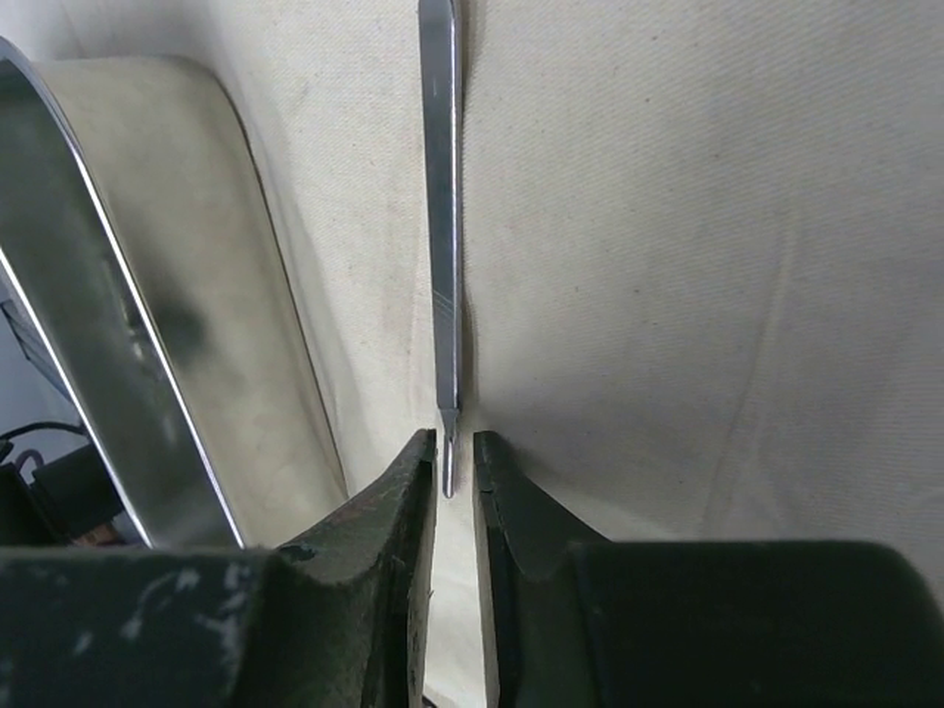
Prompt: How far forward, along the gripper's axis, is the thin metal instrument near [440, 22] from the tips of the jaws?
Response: 28 mm along the approach axis.

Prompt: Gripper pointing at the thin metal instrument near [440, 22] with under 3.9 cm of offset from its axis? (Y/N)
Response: N

